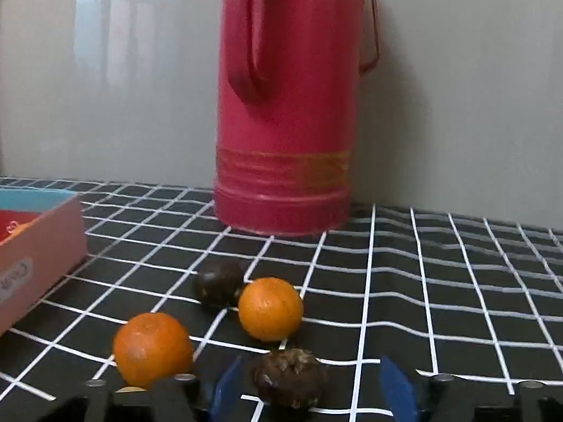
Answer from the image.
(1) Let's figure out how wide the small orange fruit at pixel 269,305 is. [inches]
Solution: 1.5
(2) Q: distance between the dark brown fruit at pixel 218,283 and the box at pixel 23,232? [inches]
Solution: 5.6
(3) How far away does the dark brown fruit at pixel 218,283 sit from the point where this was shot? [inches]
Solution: 10.1
